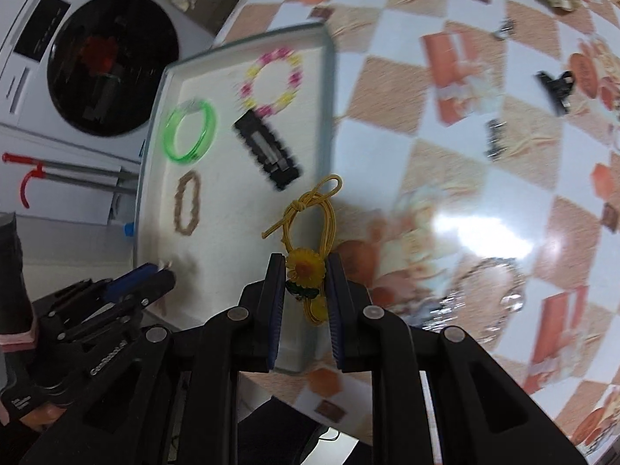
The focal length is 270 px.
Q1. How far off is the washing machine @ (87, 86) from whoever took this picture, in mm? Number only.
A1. 570

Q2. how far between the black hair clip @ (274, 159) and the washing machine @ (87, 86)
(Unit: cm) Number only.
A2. 77.5

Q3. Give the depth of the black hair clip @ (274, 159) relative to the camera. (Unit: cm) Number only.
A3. 22.6

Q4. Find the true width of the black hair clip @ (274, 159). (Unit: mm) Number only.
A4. 25

